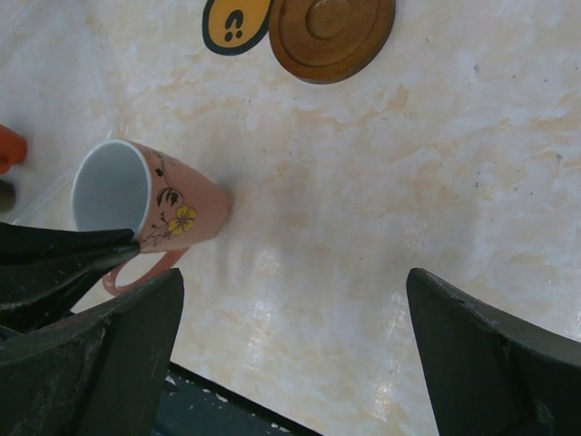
Mirror this picture across its horizontal midline: is the pink floral cup now right or left of centre?
[1] right
[2] left
Answer: 2
Which direction in the picture, right or left, would the pink floral cup travel if it were pushed directly away from the gripper?
[1] left
[2] right
Answer: 1
